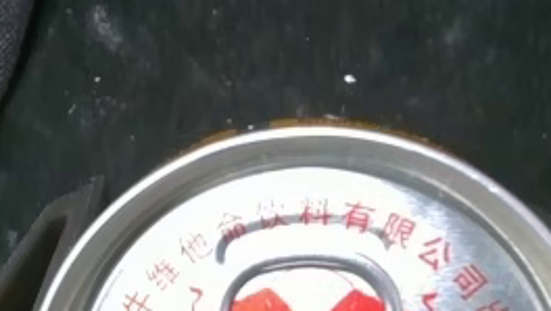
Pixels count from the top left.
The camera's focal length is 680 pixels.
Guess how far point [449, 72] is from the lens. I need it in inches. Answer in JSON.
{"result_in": 6}
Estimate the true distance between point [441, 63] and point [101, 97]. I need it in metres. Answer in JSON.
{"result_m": 0.08}
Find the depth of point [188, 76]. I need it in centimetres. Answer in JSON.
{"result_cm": 16}
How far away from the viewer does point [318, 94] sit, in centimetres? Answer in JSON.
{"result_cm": 15}
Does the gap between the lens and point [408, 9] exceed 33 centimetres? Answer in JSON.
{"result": false}
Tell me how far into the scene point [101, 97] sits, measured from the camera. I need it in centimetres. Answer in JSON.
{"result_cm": 16}
